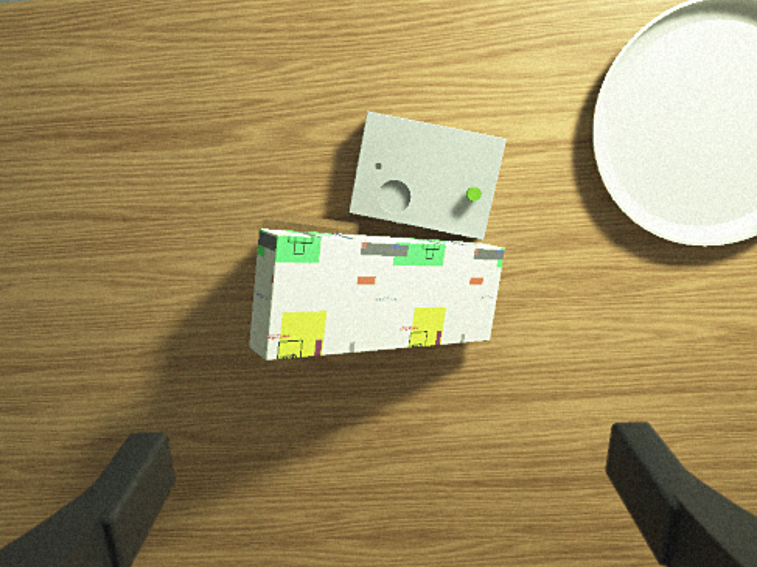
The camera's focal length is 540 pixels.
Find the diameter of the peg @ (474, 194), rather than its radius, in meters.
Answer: 0.011 meters
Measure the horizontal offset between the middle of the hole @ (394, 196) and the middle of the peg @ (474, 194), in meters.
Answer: 0.064 meters
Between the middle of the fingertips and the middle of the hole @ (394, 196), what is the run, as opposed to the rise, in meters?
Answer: 0.051 meters
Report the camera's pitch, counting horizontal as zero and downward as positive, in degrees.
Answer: 80 deg
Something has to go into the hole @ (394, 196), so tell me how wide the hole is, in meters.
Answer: 0.027 meters
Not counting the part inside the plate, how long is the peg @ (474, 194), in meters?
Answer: 0.012 meters
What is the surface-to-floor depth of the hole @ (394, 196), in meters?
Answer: 0.005 meters
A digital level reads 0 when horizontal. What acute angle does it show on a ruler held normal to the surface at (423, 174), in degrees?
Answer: 90 deg
